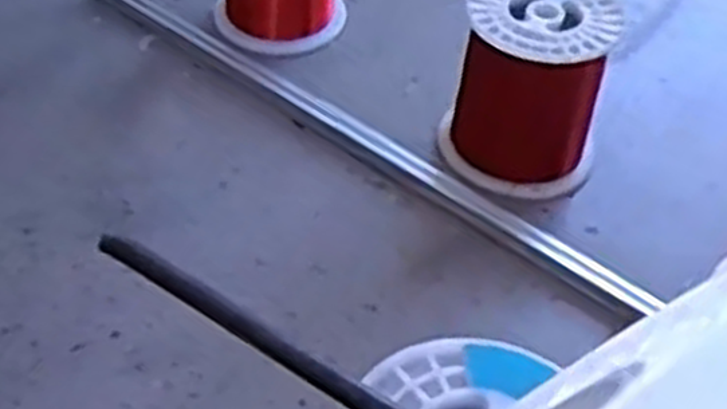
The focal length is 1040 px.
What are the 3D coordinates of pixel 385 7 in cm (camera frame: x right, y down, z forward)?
(3.5, -32.9, 174.3)

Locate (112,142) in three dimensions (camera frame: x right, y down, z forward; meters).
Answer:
(-0.368, -0.090, 1.493)

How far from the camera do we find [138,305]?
128.0 centimetres

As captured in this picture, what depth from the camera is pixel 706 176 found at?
57.84 inches

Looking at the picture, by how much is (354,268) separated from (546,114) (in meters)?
0.32

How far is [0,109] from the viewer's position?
59.52 inches

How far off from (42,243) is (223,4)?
56.2cm

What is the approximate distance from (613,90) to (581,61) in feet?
1.00

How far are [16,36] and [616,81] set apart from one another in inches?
36.71

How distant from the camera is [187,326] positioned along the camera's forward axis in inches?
50.03

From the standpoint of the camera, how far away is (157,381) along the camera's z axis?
3.812 feet

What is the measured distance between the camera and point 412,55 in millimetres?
1639

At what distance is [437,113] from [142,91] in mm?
451

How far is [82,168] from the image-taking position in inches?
56.29

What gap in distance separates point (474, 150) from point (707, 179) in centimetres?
30.6

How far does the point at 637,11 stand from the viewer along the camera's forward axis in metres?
1.72

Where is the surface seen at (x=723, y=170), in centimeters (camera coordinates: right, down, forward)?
(47.8, -4.8, 148.4)

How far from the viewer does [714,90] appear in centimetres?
162.5
